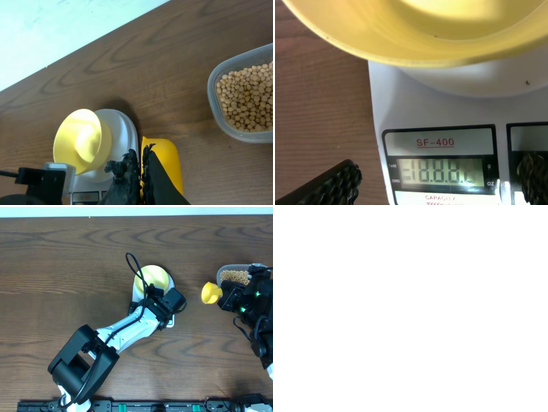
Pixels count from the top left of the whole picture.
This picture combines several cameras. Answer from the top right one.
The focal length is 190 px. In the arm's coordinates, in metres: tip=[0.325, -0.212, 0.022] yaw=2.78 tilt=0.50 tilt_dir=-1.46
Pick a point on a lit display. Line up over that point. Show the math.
Lit display: at (443, 170)
Going straight down, the gripper lands at: (442, 160)
Gap right in the picture ≈ 0.000 m
Gap up in the picture ≈ -0.006 m
Picture right, in the arm's axes = (cos(yaw), sin(yaw)) = (cos(2.78), sin(2.78)) = (-0.935, 0.354)
Picture up, in the arm's axes = (-sin(yaw), cos(yaw)) = (-0.354, -0.935)
Move = gap right × picture right + gap up × picture up = 0.000 × (-0.935, 0.354) + (-0.006) × (-0.354, -0.935) = (0.002, 0.006) m
Target = tip + move = (0.325, -0.212) + (0.002, 0.006) = (0.327, -0.206) m
Length of the move = √(0.002² + 0.006²) = 0.006 m
Lined up to begin with (within 0.02 m)? 0.006 < 0.02, so yes
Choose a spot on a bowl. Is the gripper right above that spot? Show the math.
Bowl: at (443, 28)
Going straight down, the gripper lands at: (442, 160)
Gap right in the picture ≈ 0.004 m
Gap up in the picture ≈ 0.068 m
Picture right, in the arm's axes = (cos(yaw), sin(yaw)) = (cos(2.78), sin(2.78)) = (-0.935, 0.354)
Picture up, in the arm's axes = (-sin(yaw), cos(yaw)) = (-0.354, -0.935)
Move = gap right × picture right + gap up × picture up = 0.004 × (-0.935, 0.354) + 0.068 × (-0.354, -0.935) = (-0.028, -0.062) m
Target = tip + move = (0.325, -0.212) + (-0.028, -0.062) = (0.297, -0.274) m
Length of the move = √((-0.028)² + (-0.062)²) = 0.068 m
Lined up (within 0.02 m)? 0.068 ≥ 0.02, so no
